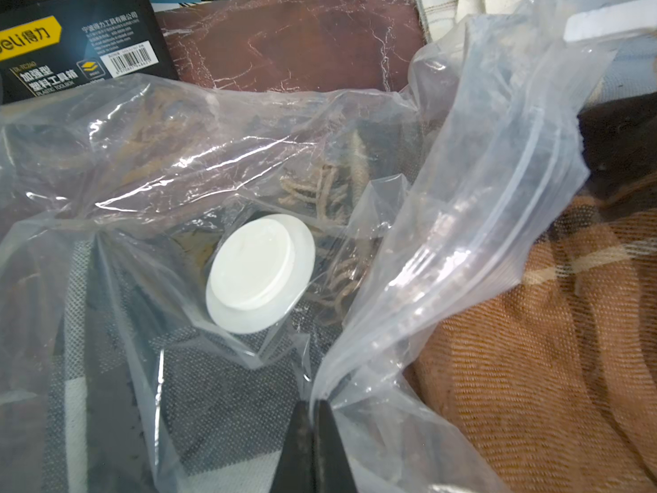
**From this vantage point, how far off is pixel (597, 287)? Use inches.**
6.1 inches

**Report the depth value at pixel (285, 48). Use inches.**
12.8 inches

**pixel (543, 310) or pixel (288, 484) nearer to camera**
pixel (288, 484)

